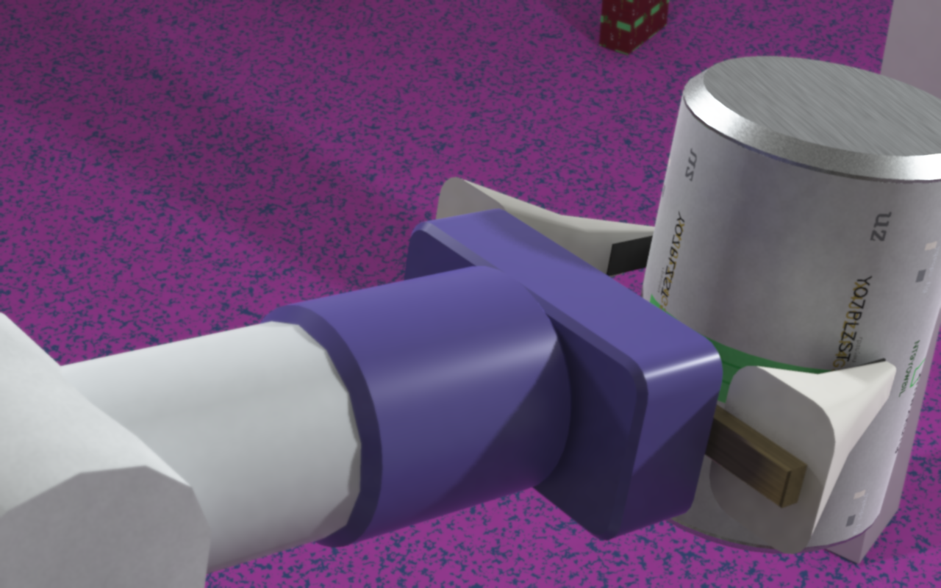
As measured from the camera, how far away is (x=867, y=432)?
432 mm

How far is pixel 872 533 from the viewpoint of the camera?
189.1 cm

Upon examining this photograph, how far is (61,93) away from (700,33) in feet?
3.32

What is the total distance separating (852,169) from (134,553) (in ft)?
0.61

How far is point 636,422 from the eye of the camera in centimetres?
36.3

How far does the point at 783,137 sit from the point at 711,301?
4.5cm

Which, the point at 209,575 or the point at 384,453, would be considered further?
the point at 209,575

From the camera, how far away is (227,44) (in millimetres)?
2773

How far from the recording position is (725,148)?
40.8 centimetres

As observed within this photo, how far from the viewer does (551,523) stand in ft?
6.36

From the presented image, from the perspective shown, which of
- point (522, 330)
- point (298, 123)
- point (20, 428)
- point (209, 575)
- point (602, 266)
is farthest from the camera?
point (298, 123)

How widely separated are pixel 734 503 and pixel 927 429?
5.758 ft

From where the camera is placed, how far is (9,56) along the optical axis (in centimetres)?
273.0

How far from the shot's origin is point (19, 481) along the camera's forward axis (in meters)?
0.28

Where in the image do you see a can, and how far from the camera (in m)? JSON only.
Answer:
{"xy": [804, 248], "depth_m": 0.405}

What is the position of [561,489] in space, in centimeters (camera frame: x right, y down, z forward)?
(2.0, 4.3, 38.5)

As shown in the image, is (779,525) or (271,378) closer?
(271,378)

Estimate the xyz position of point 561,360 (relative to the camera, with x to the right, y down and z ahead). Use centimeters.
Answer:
(1.9, 1.4, 37.2)
